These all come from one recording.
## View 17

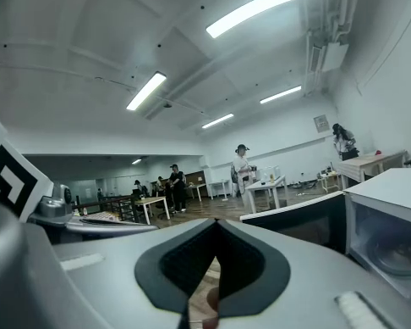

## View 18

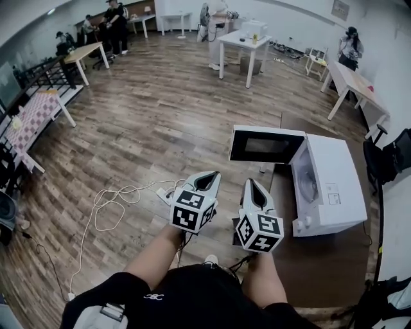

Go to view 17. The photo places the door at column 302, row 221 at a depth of 0.33 meters.
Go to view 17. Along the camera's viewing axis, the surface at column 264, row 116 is 4.43 meters out.
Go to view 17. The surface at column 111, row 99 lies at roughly 2.79 meters from the camera.
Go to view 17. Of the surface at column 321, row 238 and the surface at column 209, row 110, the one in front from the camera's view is the surface at column 321, row 238.
